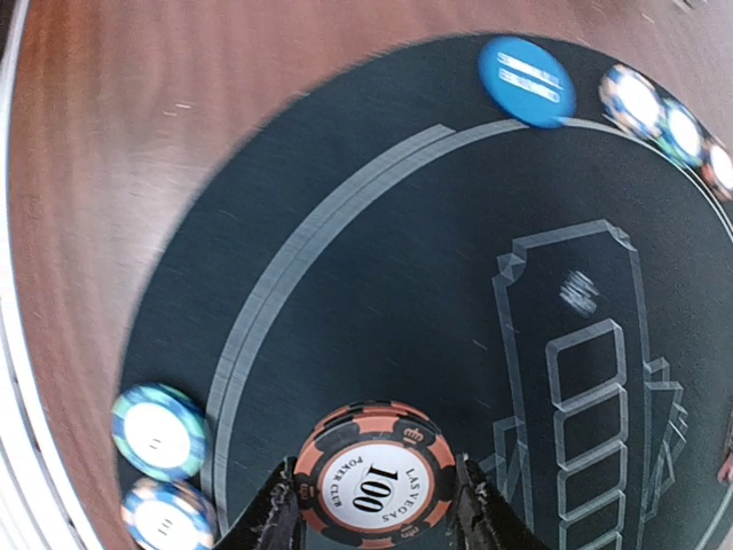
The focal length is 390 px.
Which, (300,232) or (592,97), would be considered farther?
(592,97)

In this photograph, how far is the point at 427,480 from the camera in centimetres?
8.4

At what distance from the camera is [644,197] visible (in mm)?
177

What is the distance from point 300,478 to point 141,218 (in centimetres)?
12.3

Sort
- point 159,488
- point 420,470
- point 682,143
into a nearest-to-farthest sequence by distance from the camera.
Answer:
point 420,470
point 159,488
point 682,143

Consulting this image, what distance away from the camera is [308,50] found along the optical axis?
0.155 meters

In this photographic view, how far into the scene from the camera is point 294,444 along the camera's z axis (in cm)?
14.7

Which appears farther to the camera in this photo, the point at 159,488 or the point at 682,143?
the point at 682,143

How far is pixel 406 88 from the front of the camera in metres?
0.158

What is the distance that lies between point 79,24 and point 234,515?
0.260 m

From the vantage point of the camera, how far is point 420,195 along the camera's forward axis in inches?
6.20

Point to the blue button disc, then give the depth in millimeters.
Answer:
(525, 80), 163 millimeters

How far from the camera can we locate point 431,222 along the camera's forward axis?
0.158 metres

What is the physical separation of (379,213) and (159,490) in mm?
148

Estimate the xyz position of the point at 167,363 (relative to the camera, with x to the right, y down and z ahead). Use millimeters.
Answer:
(-84, 38, 141)

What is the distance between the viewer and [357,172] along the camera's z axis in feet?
0.505

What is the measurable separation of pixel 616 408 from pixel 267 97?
0.230 m

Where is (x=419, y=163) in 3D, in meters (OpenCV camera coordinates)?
(0.020, -0.045, 0.158)
